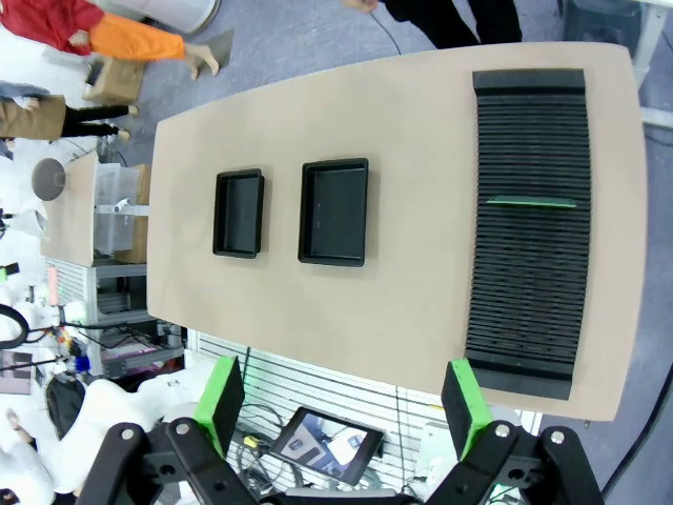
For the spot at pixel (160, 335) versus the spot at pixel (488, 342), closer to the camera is the spot at pixel (488, 342).
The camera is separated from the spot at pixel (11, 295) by 203.7 cm.
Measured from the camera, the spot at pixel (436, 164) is 59.4 cm away.
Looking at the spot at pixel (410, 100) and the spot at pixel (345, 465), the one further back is the spot at pixel (345, 465).
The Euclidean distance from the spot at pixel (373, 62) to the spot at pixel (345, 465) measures 83.9 cm.
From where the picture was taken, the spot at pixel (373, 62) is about 64.4 cm away.
